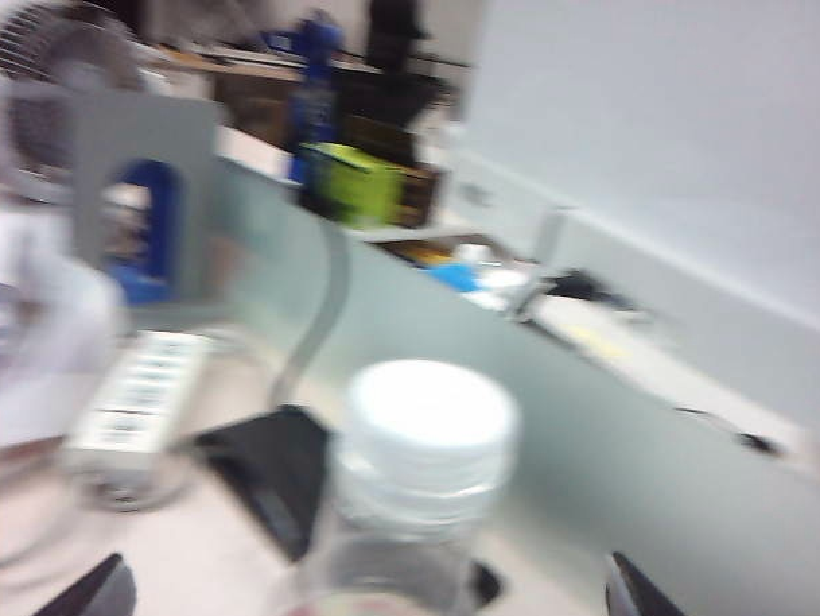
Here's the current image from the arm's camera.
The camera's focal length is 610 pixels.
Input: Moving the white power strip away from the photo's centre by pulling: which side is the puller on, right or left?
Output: left
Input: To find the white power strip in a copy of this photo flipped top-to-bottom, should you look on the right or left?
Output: left
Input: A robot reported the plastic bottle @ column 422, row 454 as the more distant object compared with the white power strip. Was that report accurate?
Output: no
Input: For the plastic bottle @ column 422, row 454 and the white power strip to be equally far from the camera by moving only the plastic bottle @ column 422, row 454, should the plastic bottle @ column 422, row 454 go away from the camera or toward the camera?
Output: away from the camera
